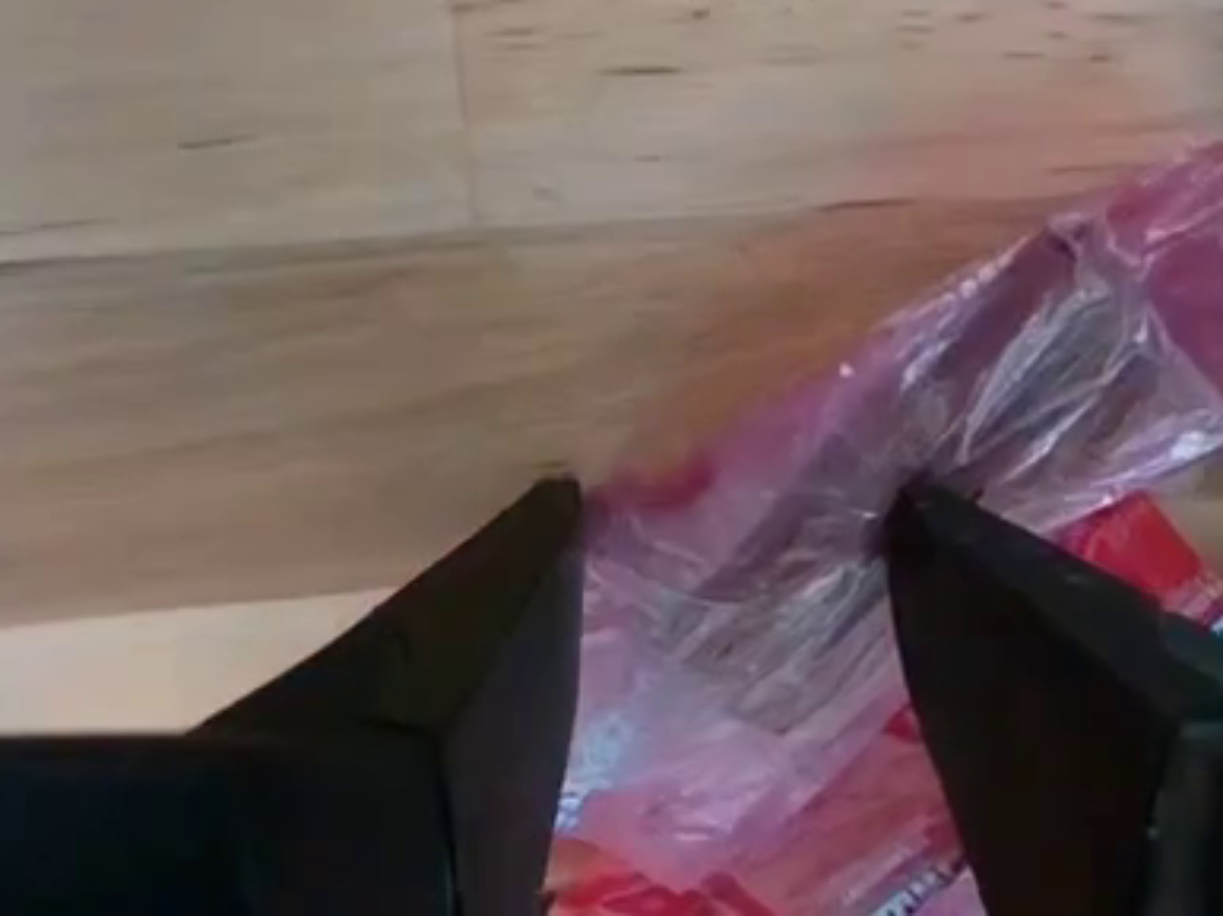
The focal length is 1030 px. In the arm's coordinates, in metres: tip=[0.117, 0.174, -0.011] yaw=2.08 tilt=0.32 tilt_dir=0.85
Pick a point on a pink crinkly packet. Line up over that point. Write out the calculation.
Pink crinkly packet: at (948, 458)
Where the gripper would land: (753, 524)
Offset right in the picture ≈ 0.020 m
Offset up in the picture ≈ 0.009 m
Picture right, in the arm's axes = (cos(yaw), sin(yaw)) = (cos(2.08), sin(2.08)) = (-0.487, 0.873)
Picture up, in the arm's axes = (-sin(yaw), cos(yaw)) = (-0.873, -0.487)
Move = offset right · picture right + offset up · picture up = 0.020 · (-0.487, 0.873) + 0.009 · (-0.873, -0.487) = (-0.018, 0.013) m
Goal = tip + move = (0.117, 0.174) + (-0.018, 0.013) = (0.099, 0.187) m
Distance to move = √((-0.018)² + 0.013²) = 0.022 m
Lined up already (within 0.02 m)? 0.022 ≥ 0.02, so no
